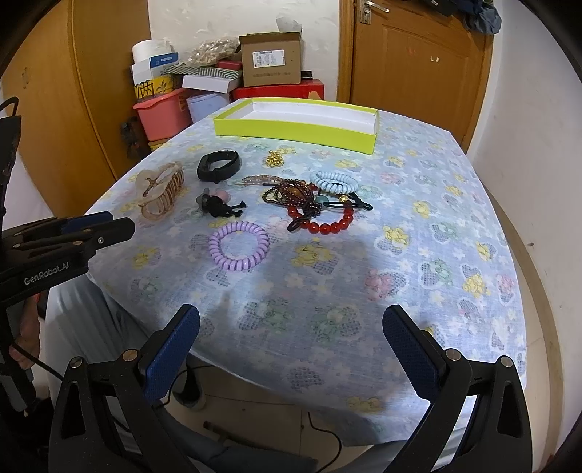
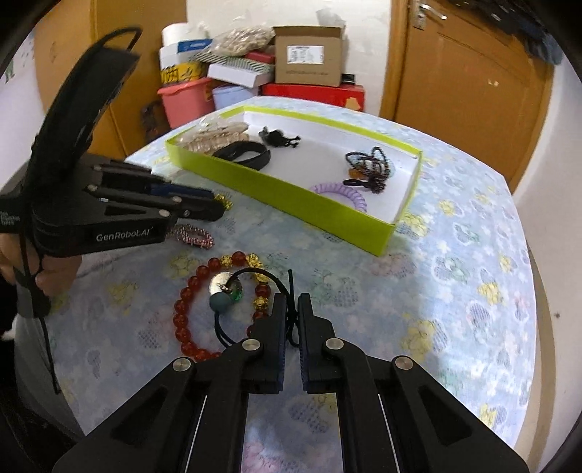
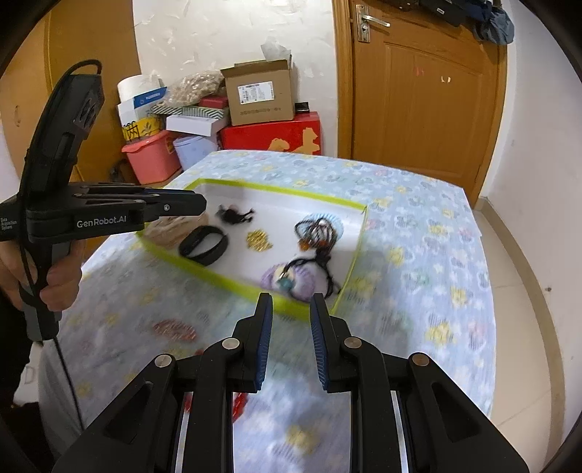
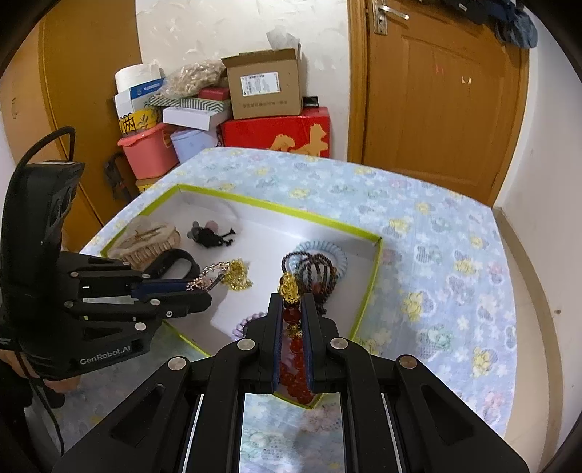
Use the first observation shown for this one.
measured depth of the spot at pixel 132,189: 0.268 m.
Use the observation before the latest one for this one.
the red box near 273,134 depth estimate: 0.793 m.
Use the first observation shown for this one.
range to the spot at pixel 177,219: 0.219 m.
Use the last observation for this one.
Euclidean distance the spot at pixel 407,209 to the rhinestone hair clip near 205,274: 0.250 m.
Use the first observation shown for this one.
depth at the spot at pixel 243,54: 0.657 m.
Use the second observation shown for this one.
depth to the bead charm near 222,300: 0.125 m.
